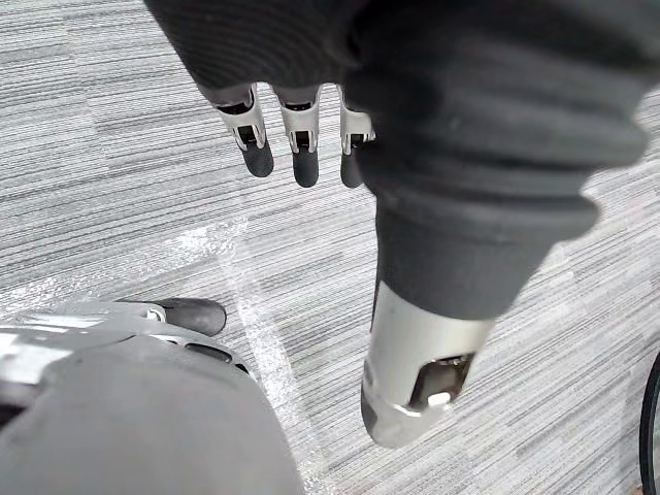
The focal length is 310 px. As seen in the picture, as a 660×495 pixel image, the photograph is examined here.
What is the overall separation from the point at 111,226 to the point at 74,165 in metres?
0.111

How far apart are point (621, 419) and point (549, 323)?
336 mm

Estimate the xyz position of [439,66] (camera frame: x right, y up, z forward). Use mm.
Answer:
(14, 27, 45)

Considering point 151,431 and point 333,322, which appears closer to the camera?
point 151,431

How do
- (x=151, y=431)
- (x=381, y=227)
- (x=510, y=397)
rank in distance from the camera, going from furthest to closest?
(x=510, y=397), (x=151, y=431), (x=381, y=227)

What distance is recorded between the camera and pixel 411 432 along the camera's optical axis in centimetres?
9.0

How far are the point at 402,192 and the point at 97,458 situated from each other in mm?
135

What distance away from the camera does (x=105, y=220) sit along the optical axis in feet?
1.653

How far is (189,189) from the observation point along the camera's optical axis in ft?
1.780

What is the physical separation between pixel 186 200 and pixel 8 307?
29.6 cm

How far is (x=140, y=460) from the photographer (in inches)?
4.50

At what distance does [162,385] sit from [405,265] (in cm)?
14.8

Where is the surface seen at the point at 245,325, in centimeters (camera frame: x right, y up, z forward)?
(-16.4, -12.2, 55.2)

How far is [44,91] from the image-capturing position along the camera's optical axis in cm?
49.5

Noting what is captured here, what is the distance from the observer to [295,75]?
7.6 centimetres

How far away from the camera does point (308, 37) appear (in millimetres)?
62

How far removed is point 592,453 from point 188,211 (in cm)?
106.1

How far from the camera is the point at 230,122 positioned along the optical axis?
141 millimetres

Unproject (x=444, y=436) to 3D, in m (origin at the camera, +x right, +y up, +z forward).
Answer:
(0.221, -0.375, 0.650)

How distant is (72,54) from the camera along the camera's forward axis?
1.672 ft

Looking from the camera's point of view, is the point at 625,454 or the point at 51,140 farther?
the point at 625,454

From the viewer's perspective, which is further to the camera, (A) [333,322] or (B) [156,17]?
(A) [333,322]

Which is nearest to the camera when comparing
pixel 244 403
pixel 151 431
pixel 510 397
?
pixel 151 431
